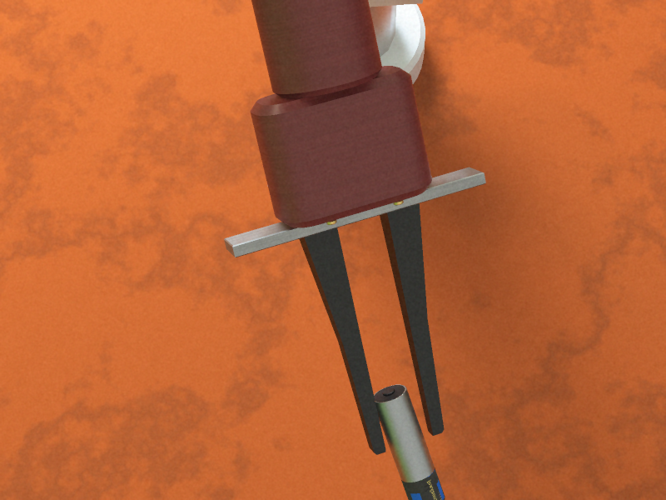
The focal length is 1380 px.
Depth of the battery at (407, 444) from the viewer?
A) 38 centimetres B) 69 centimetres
B
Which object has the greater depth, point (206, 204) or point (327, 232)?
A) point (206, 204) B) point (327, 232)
A
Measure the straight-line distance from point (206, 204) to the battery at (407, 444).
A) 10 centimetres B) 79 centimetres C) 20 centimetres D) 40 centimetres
D
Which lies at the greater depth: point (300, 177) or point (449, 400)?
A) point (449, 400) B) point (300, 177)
A
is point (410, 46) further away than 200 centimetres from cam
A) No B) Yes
A
